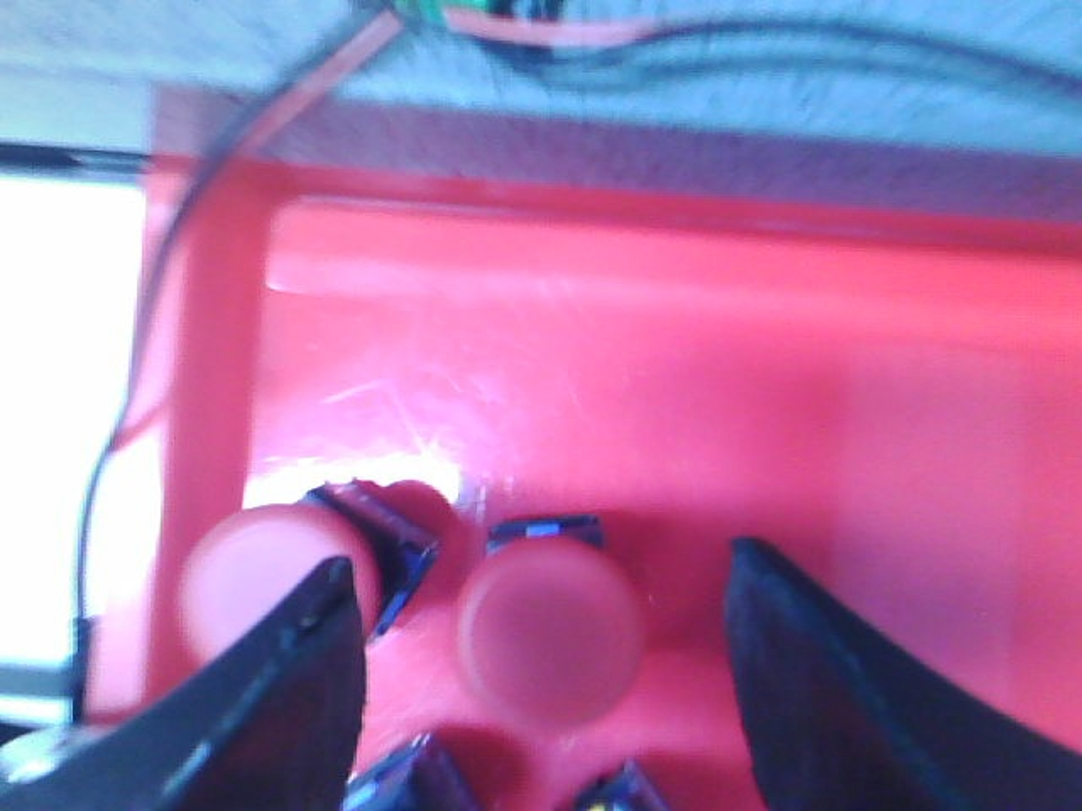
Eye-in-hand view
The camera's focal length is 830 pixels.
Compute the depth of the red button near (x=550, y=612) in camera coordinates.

17 centimeters

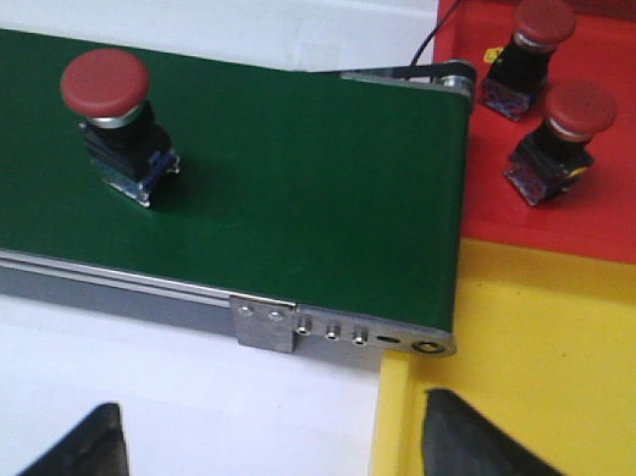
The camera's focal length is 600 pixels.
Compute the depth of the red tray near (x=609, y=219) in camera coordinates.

39 centimeters

